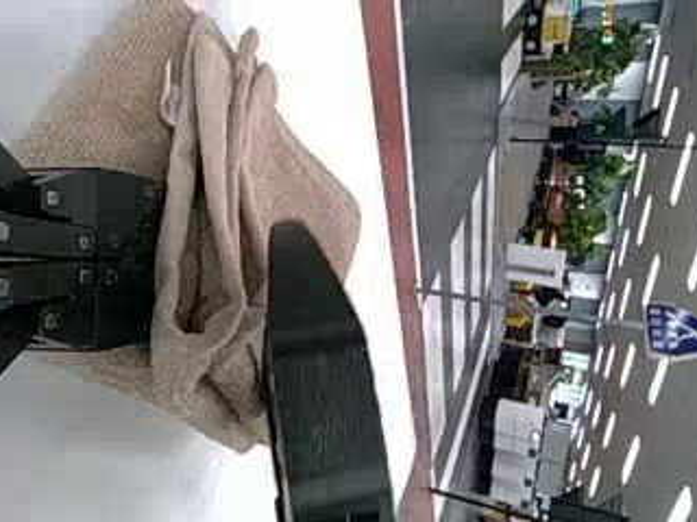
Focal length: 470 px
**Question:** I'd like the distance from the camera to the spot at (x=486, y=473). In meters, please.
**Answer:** about 7.92 meters

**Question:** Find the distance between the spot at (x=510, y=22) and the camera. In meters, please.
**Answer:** about 6.35 meters

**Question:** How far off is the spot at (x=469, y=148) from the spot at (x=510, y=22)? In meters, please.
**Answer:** about 2.67 meters

